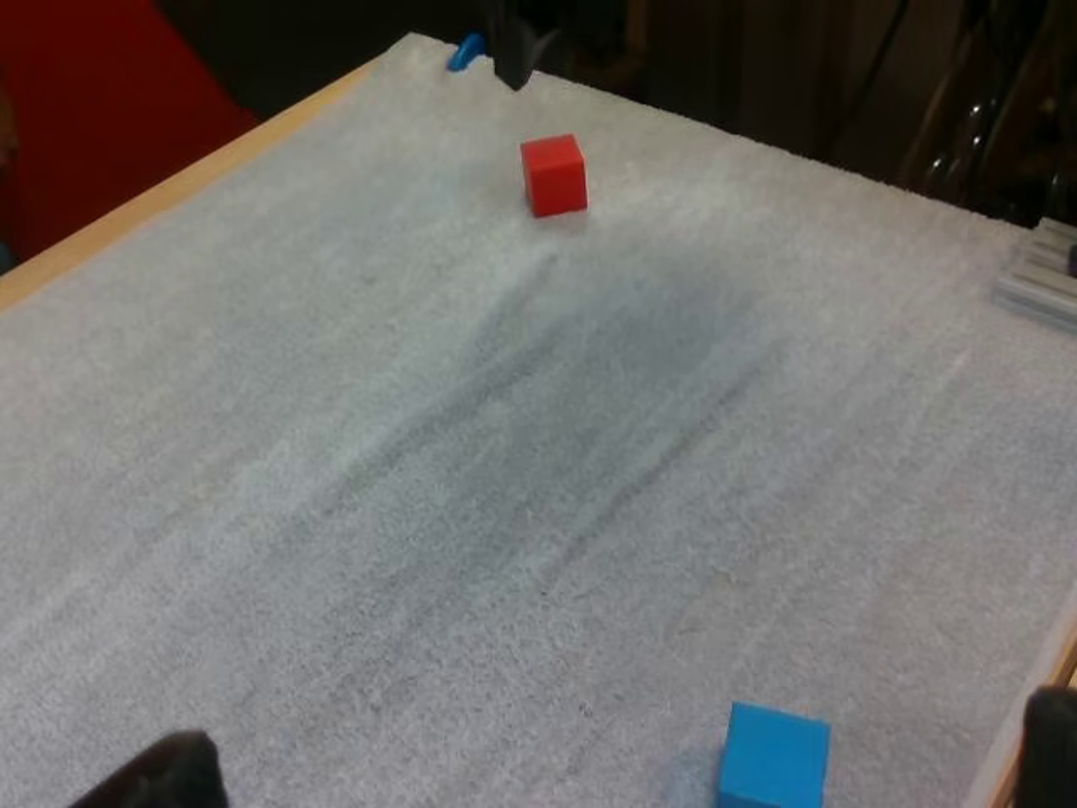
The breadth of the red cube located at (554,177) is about 3.7cm.
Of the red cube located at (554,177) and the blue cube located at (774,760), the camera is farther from the red cube.
